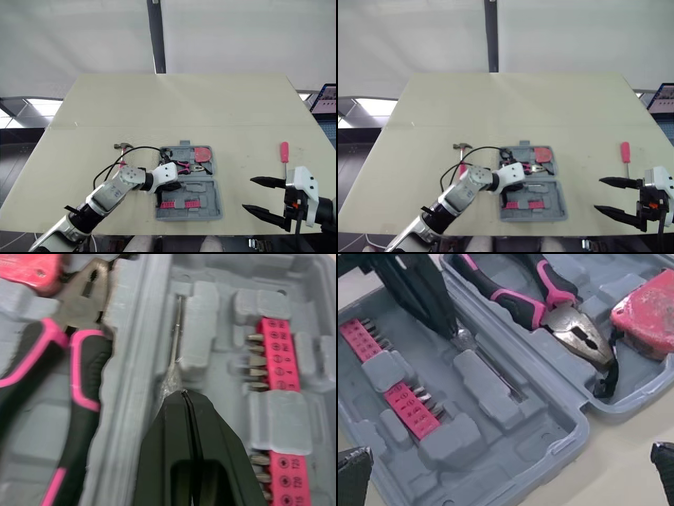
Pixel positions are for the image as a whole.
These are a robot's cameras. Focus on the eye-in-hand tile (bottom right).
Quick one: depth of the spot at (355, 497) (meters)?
0.087 m
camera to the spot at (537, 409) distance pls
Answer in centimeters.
25.7 cm
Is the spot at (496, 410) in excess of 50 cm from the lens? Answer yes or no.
No
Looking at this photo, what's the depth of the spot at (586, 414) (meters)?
0.266 m
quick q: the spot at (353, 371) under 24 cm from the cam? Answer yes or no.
No
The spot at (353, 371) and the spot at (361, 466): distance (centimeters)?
21.7 cm
